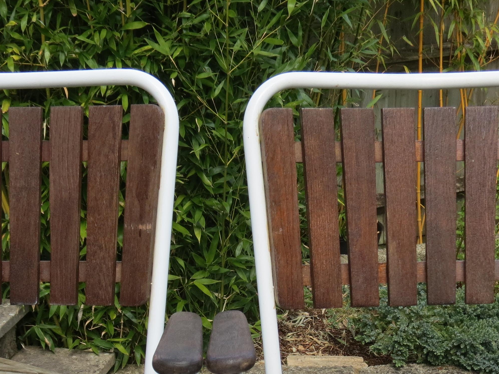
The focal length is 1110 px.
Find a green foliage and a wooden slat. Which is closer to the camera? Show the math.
Green foliage: pixel (457, 334), depth ≈ 326.4 cm
Wooden slat: pixel (140, 202), depth ≈ 183.7 cm
Comparison: 183.7 < 326.4
Answer: wooden slat
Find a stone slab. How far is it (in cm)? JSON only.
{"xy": [68, 362], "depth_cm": 325.3}
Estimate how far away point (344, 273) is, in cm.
190.9
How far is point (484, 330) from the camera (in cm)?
328.8
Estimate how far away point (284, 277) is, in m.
1.868
